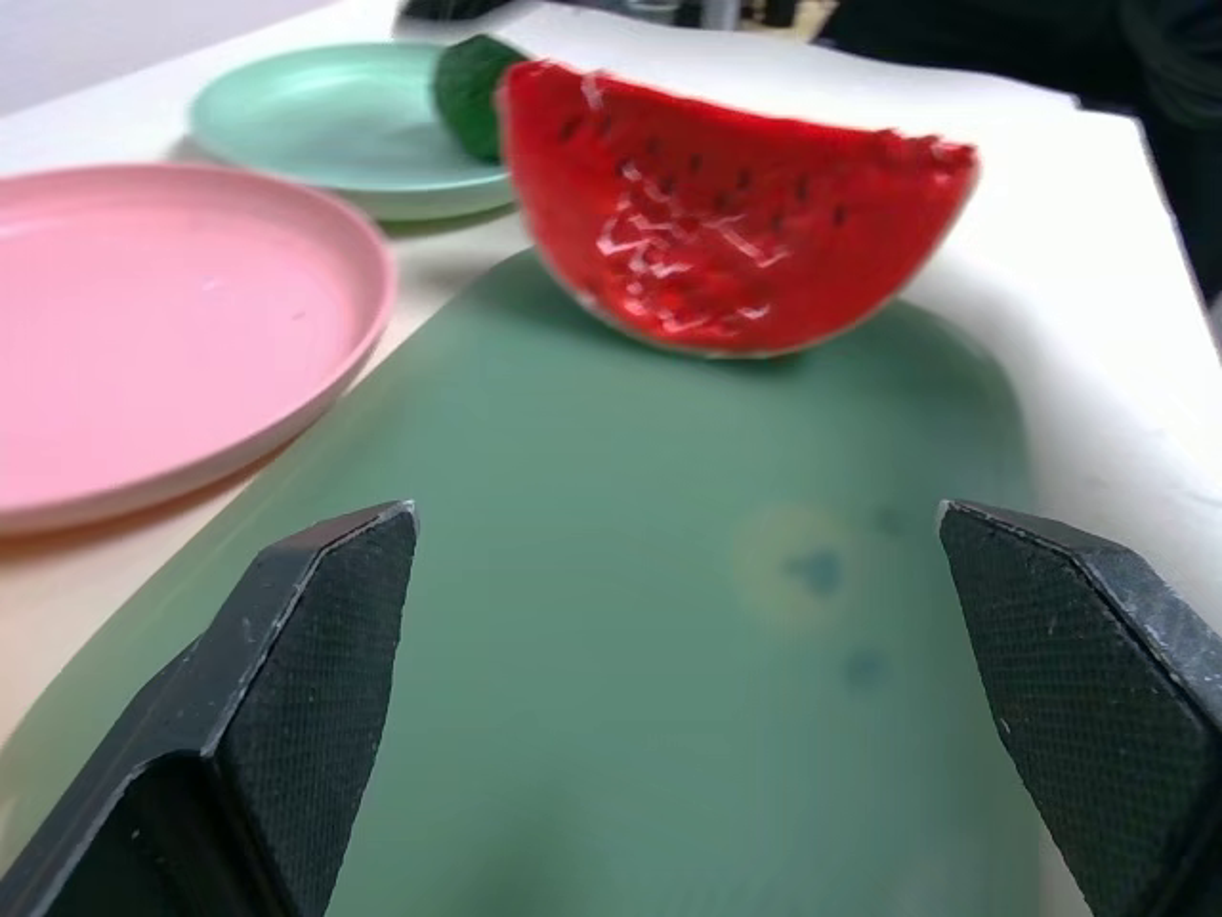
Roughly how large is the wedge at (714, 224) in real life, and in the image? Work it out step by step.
Physical size ≈ 13.8 cm
Endpoints: (515, 187), (922, 264)
Apparent size = √((922 − 515)² + (264 − 187)²) = 414 px
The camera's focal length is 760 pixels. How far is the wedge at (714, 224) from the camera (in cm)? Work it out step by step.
Depth = focal length × physical size ÷ apparent size = 760 × 13.8 ÷ 414 = 25.3 cm
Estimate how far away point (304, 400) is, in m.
0.218
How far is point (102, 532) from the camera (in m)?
0.202
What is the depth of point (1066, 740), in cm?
7.3
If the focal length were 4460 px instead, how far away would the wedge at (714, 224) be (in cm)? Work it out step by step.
Depth = focal length × physical size ÷ apparent size = 4460 × 13.8 ÷ 414 = 148.7 cm
